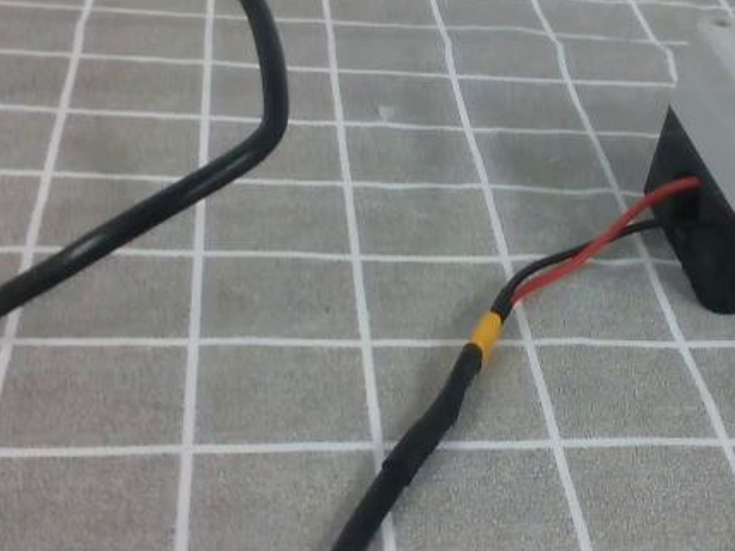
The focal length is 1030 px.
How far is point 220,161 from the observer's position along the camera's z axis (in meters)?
0.271

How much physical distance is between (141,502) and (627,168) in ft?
0.718

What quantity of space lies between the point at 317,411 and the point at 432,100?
17.0 cm

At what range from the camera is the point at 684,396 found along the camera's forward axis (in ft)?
0.964

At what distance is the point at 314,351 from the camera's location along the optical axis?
0.297 meters

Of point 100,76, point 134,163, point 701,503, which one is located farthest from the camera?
point 100,76

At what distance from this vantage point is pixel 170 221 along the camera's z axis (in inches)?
13.26

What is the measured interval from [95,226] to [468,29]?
19.9cm

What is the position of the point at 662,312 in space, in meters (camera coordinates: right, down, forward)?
(0.092, 0.011, 0.321)

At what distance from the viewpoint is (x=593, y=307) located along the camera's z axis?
1.052 ft

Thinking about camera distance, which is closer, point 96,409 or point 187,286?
point 96,409

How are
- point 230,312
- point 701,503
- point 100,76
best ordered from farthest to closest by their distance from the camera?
point 100,76 > point 230,312 > point 701,503

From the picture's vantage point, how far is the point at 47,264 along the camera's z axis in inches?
10.75

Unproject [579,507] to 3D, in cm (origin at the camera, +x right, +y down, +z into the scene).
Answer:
(5.4, 5.9, 26.0)

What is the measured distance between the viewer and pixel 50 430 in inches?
10.58

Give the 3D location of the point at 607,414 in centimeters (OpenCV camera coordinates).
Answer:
(6.7, 3.9, 28.6)

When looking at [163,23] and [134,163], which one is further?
[163,23]

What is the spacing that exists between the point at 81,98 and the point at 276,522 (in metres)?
0.203

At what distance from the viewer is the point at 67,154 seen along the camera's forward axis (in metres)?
0.362

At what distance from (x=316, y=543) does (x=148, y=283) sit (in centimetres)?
10.5

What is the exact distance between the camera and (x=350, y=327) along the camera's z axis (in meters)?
0.306

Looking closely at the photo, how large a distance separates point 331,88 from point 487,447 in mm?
185

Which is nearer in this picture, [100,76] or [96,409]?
[96,409]
